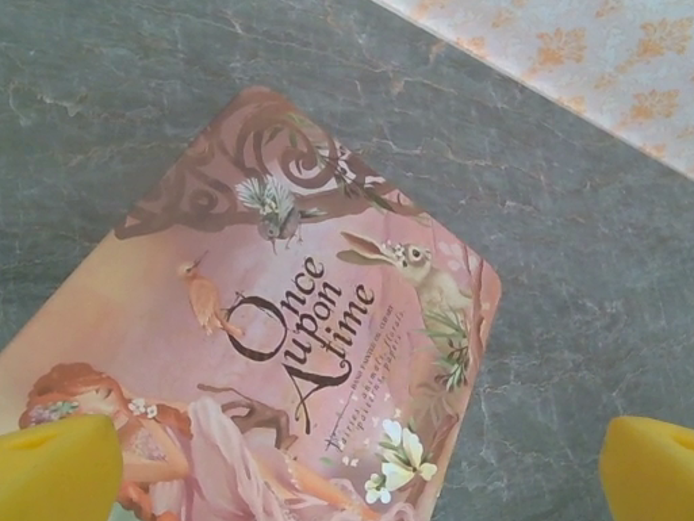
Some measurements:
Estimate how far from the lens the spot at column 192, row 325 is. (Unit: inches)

8.4

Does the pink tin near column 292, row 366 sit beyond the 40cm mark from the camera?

Nope

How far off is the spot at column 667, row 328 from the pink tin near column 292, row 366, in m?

0.440

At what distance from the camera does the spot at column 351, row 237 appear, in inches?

10.3

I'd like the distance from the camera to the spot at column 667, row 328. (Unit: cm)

51.2

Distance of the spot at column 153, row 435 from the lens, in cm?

19.3

